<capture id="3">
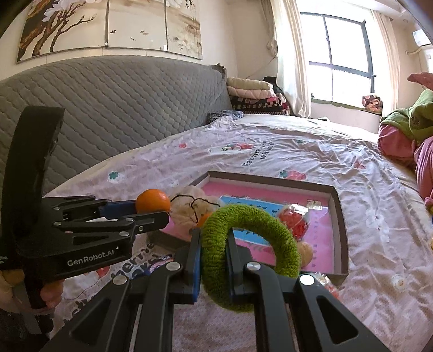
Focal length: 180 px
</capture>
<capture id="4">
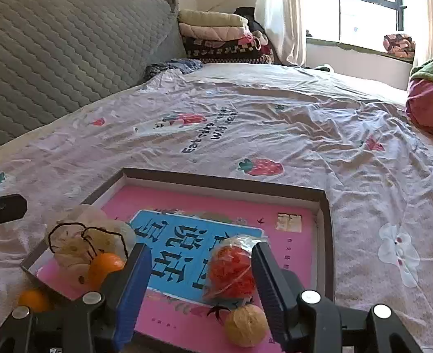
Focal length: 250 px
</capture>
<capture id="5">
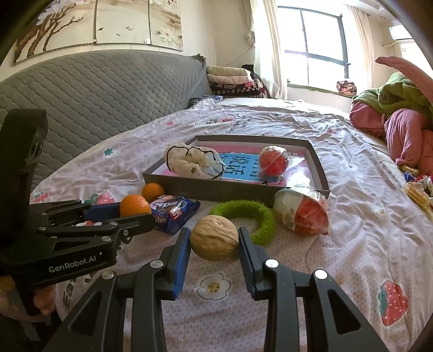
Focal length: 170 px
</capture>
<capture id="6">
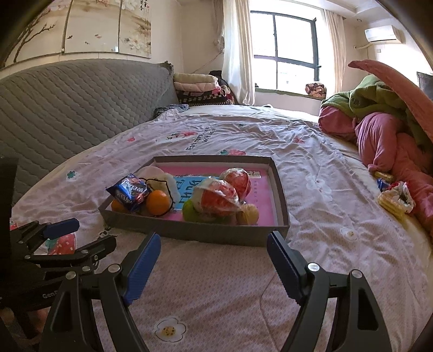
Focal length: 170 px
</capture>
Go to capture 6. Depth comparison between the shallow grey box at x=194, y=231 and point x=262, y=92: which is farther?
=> point x=262, y=92
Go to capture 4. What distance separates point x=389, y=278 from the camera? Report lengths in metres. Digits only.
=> 0.20
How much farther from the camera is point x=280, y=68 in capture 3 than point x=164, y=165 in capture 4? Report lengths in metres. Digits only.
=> 1.69
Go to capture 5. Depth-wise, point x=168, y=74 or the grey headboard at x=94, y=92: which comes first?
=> grey headboard at x=94, y=92
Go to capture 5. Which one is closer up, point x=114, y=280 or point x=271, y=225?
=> point x=114, y=280
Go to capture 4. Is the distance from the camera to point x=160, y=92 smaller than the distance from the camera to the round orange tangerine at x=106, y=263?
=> no
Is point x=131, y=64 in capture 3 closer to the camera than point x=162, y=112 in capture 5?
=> yes
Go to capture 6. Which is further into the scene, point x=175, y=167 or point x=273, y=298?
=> point x=175, y=167
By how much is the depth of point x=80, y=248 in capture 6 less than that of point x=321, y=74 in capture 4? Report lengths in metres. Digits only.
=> 1.22
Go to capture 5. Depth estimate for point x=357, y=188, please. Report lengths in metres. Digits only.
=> 0.22
